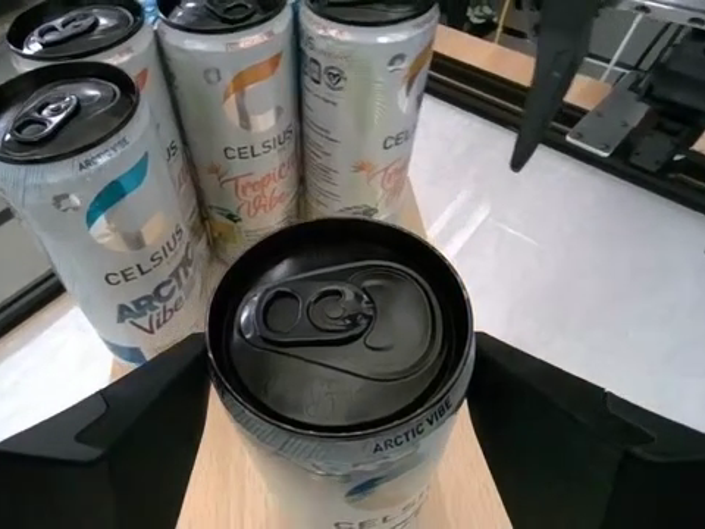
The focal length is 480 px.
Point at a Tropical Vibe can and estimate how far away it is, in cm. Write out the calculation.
Location: (238, 125)
Endpoints: (183, 135), (298, 127)
Span in the image = √((298 - 183)² + (135 - 127)²) = 115 px
Real span ≈ 5.5 cm
Distance = focal length · real span / span in the image = 480 · 5.5 / 115 = 23.0 cm
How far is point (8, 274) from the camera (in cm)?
164.7
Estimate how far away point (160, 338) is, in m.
0.219
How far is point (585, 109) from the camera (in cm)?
60.2
